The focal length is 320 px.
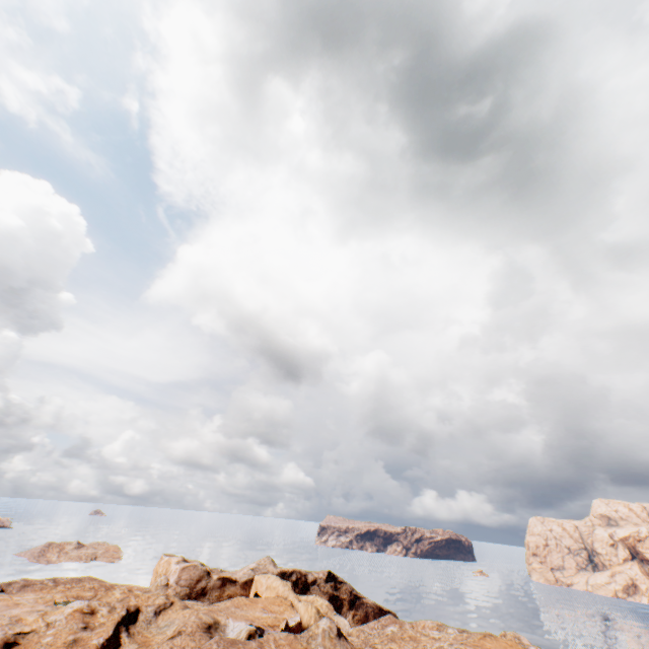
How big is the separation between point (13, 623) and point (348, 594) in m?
62.9

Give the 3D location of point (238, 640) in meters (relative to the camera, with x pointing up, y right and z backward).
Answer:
(-28.08, -7.62, -28.84)

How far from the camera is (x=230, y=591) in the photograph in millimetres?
59750

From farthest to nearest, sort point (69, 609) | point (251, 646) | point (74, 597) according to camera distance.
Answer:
1. point (74, 597)
2. point (69, 609)
3. point (251, 646)

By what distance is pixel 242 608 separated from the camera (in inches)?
1844

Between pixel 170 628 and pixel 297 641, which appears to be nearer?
pixel 297 641

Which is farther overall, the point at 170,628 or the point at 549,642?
the point at 549,642

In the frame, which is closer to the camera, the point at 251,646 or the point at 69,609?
the point at 251,646

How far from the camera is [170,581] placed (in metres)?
57.7

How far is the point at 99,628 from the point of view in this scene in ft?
104

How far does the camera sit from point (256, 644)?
2920cm

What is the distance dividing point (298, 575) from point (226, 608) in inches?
1095

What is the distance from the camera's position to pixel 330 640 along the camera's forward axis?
3116 centimetres

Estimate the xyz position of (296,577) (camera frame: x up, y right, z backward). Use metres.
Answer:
(-53.51, -5.90, -68.62)

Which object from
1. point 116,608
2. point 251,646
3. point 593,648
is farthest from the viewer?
point 593,648

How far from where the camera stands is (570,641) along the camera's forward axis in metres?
76.1

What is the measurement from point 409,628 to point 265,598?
23.4 m

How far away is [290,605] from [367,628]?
11828mm

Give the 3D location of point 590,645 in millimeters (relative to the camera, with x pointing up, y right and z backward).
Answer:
(-74056, 61421, -74875)

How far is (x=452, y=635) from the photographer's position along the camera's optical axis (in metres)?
38.0

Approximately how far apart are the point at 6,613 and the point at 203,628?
2044cm

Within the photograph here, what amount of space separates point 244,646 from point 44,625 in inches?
808

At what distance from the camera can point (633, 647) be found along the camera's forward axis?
76625 mm
